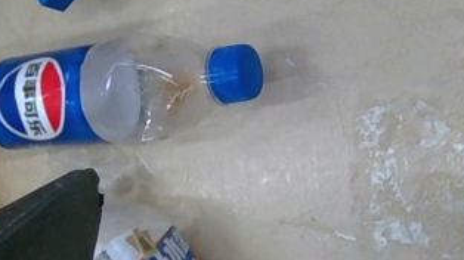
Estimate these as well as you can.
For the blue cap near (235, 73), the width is 0.030 m.
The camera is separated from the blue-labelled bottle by 0.337 m.
